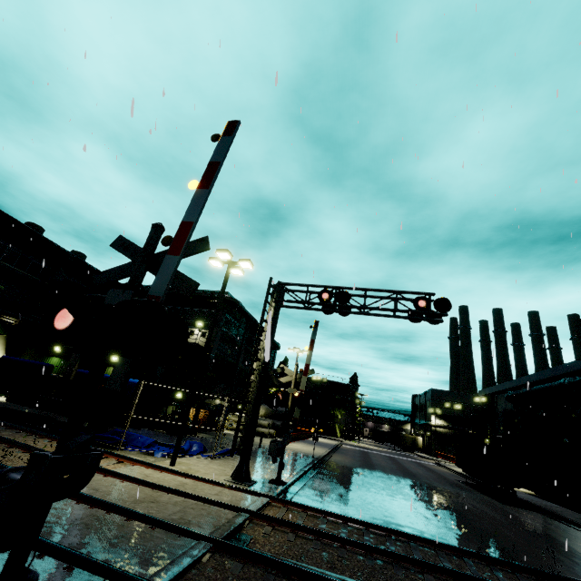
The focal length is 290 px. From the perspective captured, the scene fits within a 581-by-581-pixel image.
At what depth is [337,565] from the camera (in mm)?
6816

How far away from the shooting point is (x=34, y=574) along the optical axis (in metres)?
3.09

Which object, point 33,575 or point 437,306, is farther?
point 437,306

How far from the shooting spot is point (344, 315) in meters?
14.5

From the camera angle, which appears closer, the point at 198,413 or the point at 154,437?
the point at 154,437

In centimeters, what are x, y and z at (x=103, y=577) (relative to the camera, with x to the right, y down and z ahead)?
(-289, 444, 448)

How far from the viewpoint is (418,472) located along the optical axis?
30.0m

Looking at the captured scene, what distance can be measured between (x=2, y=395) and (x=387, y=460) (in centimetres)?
4116

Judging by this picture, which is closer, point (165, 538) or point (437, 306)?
point (165, 538)

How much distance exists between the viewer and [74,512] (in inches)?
254

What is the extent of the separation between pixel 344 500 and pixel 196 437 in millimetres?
14904

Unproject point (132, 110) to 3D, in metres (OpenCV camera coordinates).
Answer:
(-1.33, -1.52, 2.45)

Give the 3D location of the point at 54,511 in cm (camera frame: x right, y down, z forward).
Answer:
(-512, 480, 631)

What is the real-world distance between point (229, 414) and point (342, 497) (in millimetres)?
26261

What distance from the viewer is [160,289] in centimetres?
407

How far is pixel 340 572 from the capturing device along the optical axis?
6.59 m

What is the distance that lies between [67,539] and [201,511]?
3345mm

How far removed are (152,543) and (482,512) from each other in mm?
18509

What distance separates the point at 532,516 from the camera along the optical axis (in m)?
17.6

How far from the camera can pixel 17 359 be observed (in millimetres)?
16766

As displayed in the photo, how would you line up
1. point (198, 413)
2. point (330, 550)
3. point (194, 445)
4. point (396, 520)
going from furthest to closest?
point (198, 413), point (194, 445), point (396, 520), point (330, 550)

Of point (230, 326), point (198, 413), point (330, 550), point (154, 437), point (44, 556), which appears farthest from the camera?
point (230, 326)

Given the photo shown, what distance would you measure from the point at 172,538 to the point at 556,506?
30235 mm
